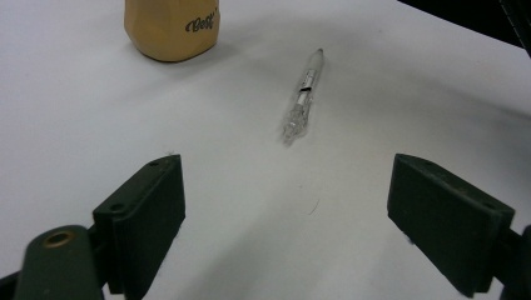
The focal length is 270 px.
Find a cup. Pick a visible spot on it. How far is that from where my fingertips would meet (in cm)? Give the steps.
Where the fingertips would meet: at (288, 168), depth ~ 11.4 cm
Cup: at (170, 28), depth ~ 21.9 cm
Ahead = object depth - fingertip depth = 21.9 - 11.4 = 10.5 cm
Right of the fingertips ~ -8.6 cm
Down from the fingertips ~ -10.6 cm
Distance = sqrt(ahead**2 + right**2 + down**2) = sqrt(10.5**2 + (-8.6)**2 + (-10.6)**2) = 17.2 cm
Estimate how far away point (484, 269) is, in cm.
6.7
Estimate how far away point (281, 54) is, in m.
0.29
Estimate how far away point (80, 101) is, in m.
0.20
